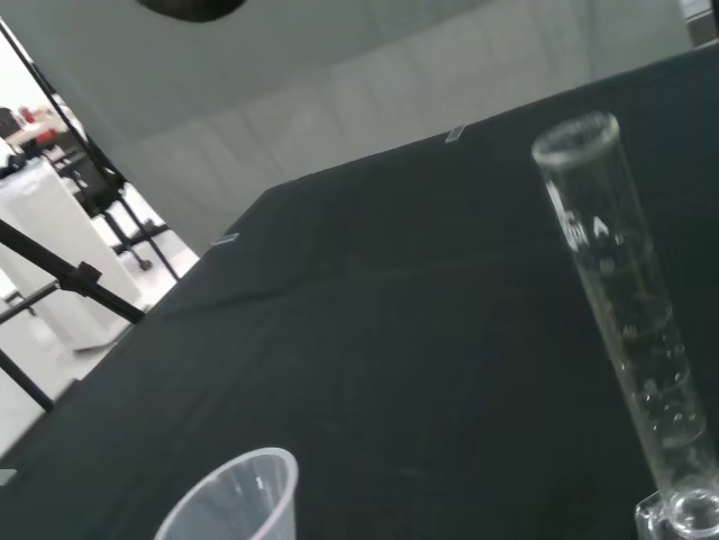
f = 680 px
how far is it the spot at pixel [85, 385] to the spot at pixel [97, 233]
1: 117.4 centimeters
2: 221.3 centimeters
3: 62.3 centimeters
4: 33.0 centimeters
2: 221.3 centimeters
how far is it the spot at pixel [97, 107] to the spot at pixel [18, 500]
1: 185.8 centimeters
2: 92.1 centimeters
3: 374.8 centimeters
1: 185.8 centimeters
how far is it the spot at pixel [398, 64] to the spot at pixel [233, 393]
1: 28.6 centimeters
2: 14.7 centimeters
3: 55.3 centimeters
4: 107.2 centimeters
4: 107.2 centimeters
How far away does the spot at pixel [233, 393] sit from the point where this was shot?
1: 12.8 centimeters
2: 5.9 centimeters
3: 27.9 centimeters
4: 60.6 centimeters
4: 60.6 centimeters
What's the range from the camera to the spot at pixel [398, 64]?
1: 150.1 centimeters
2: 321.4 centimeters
1: 150.1 centimeters
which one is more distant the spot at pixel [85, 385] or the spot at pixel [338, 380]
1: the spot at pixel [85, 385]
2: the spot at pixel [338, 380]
1: the spot at pixel [85, 385]
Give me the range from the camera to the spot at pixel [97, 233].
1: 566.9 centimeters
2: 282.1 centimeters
2: 282.1 centimeters
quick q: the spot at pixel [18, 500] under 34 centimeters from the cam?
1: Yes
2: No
2: No
